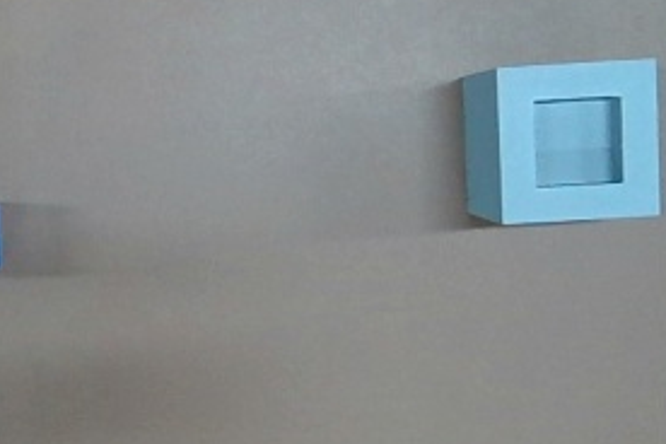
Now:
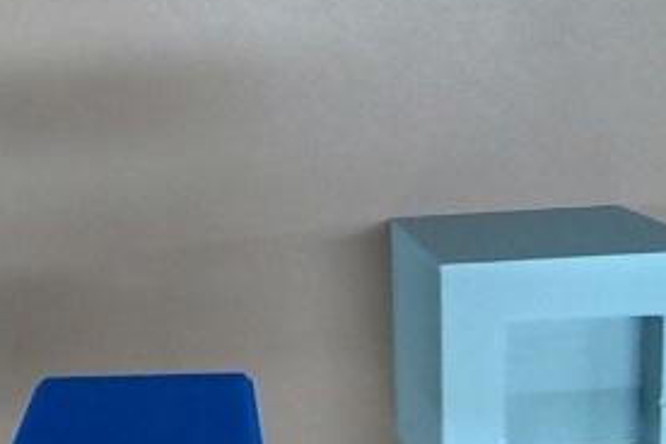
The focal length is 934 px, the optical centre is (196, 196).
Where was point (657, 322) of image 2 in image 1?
[617, 101]
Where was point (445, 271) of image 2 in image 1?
[498, 71]
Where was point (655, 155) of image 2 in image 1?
[620, 38]
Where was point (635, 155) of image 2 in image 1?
[608, 38]
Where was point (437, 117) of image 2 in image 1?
[488, 15]
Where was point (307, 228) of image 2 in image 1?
[411, 82]
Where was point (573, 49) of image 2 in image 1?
out of view
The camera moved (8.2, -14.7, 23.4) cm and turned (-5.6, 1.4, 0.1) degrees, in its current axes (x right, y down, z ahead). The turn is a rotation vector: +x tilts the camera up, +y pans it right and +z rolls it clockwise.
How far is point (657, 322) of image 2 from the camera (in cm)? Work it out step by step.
Same point in image 1: (617, 101)
Lens distortion: small
With the camera's turn undone = (617, 101) rotated by (5.6, -1.4, -0.1) degrees = (596, 8)
Shift in y = 8 - 322 = -314 px
Pixels from centre = 8 - 196 = -188 px
Depth = (focal length * move down - pixels from centre * move ahead) / shift = (934 * (-14.7) - (-188) * 23.4) / (-314) = (-13729.8 - (-4399.2)) / (-314) = -9330.6 / (-314) = 29.7 cm
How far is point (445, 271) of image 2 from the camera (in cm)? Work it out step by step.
Same point in image 1: (498, 71)
Lens distortion: small
With the camera's turn undone = (498, 71) rotated by (5.6, -1.4, -0.1) degrees = (478, -23)
Shift in y = -23 - 271 = -294 px
Pixels from centre = -23 - 196 = -219 px
Depth = (focal length * move down - pixels from centre * move ahead) / shift = (934 * (-14.7) - (-219) * 23.4) / (-294) = (-13729.8 - (-5124.6)) / (-294) = -8605.2 / (-294) = 29.3 cm
